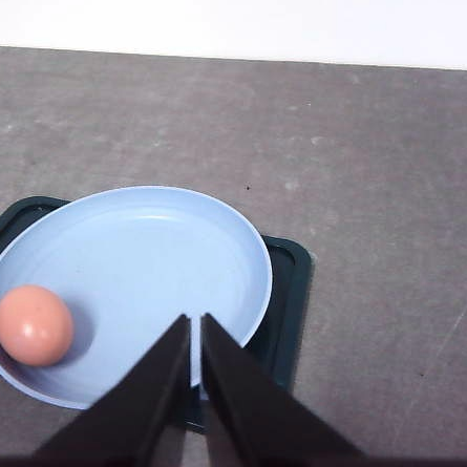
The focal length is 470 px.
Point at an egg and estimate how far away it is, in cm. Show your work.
Location: (34, 324)
Endpoints: (34, 285), (34, 366)
Apparent size = 366 − 285 = 81 px
Real size ≈ 4.9 cm
Distance from the camera = focal length × real size ÷ apparent size = 470 × 4.9 ÷ 81 = 28.4 cm
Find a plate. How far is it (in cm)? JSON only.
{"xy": [163, 236], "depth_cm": 38.4}
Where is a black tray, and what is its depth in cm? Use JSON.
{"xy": [290, 279], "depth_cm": 35.3}
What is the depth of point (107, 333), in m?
0.323
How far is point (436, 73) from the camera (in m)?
0.609
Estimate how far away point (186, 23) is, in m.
0.663
